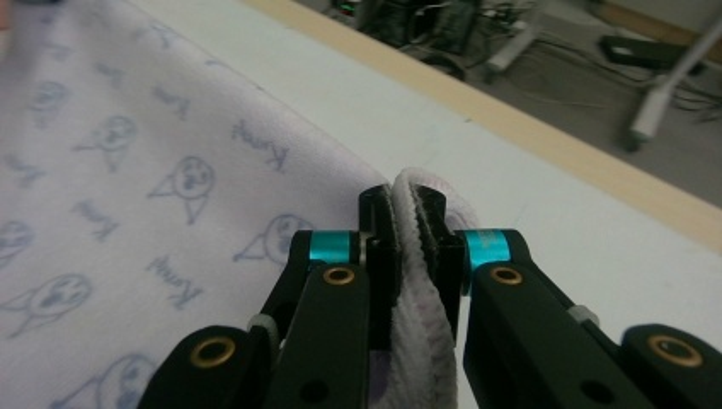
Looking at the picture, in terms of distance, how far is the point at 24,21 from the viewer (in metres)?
0.22

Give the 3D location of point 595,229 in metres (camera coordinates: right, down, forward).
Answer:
(0.154, 0.017, 0.242)

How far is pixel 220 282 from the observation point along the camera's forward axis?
6.85 inches

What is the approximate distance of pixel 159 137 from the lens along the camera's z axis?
0.20 m

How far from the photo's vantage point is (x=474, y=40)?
66.87 inches

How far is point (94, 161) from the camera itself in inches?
7.82

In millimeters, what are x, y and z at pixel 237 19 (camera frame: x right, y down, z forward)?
(-121, -181, 362)

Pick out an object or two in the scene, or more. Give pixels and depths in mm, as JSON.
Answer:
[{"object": "towel", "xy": [128, 171], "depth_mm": 197}]

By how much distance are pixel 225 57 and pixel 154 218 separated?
0.19 m

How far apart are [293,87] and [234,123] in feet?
0.46

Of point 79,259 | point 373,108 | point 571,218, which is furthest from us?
point 373,108

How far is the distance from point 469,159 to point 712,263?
165 mm

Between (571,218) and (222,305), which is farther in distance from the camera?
(571,218)

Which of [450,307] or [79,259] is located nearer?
[450,307]

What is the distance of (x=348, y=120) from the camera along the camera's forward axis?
0.931ft

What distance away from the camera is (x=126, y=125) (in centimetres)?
20.1

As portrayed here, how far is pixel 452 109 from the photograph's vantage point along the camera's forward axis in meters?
0.30

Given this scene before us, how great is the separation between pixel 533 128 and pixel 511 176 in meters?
0.09
